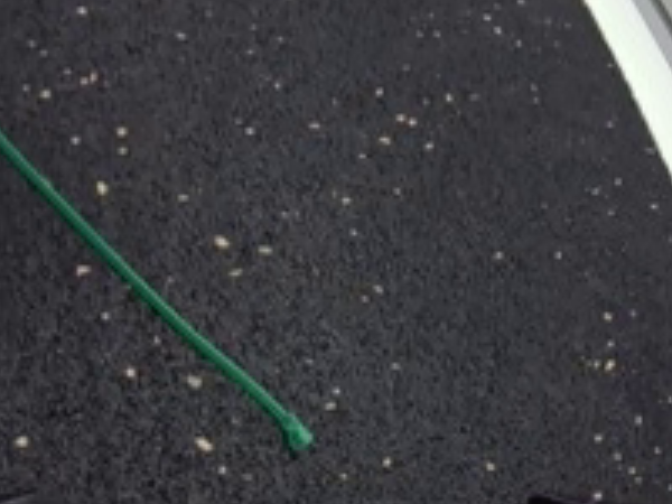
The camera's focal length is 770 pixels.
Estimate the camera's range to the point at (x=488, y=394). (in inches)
13.7 inches.
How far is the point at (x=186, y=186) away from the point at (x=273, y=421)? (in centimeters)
11.5 centimeters.
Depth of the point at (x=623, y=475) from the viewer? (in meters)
0.354 meters.
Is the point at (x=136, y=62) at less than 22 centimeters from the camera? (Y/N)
N.
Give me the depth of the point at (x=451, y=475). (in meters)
0.323 meters.
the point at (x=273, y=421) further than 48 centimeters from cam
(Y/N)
N.
